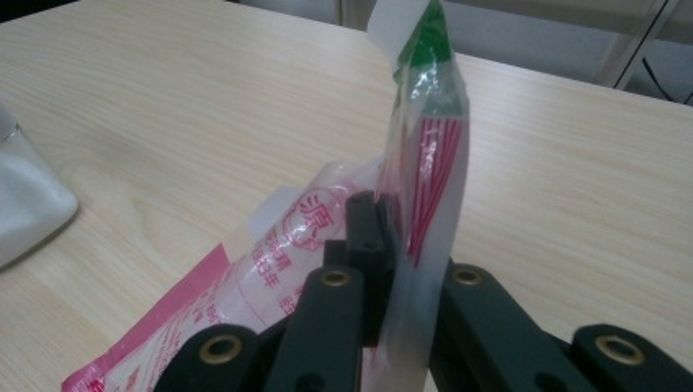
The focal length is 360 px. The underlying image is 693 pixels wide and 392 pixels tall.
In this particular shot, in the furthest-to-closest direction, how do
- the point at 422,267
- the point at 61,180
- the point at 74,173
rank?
the point at 74,173
the point at 61,180
the point at 422,267

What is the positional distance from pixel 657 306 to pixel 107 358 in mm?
281

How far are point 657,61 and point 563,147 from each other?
163.1 centimetres

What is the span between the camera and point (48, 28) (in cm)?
46.3

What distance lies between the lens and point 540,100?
0.337m

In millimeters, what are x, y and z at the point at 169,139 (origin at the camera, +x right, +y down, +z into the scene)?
(-149, -47, 298)

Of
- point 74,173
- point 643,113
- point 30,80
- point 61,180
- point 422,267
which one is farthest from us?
point 30,80

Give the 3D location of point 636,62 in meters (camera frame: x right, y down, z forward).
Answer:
(1.017, -0.466, 1.234)

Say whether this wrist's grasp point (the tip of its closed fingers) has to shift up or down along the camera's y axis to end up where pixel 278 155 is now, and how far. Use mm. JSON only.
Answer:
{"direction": "up", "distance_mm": 38}

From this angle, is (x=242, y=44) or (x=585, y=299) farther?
(x=242, y=44)

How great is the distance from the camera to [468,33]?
6.425 feet

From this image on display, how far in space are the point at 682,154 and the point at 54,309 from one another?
0.445m

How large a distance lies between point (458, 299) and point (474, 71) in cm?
36.8

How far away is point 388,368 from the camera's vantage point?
0.073 metres

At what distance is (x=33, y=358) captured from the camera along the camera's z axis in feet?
0.574

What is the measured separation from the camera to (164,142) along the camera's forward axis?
29.5 centimetres

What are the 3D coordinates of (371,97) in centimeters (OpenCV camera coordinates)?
(2.5, -9.5, 34.2)

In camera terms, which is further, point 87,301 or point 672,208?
point 672,208

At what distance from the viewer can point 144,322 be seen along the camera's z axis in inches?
6.39

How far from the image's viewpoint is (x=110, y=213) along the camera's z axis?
0.789 ft

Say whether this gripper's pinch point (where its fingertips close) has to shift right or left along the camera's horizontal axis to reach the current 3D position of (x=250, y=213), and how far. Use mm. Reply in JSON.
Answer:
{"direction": "left", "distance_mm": 73}

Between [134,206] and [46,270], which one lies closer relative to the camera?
[46,270]

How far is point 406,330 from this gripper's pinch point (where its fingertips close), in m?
0.047

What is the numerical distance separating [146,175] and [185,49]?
0.224m

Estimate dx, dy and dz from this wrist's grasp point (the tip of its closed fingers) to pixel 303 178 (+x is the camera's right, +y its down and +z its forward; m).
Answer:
(-0.040, -0.019, 0.151)

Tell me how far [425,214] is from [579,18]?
1.554 m

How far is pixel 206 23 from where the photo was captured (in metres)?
0.475
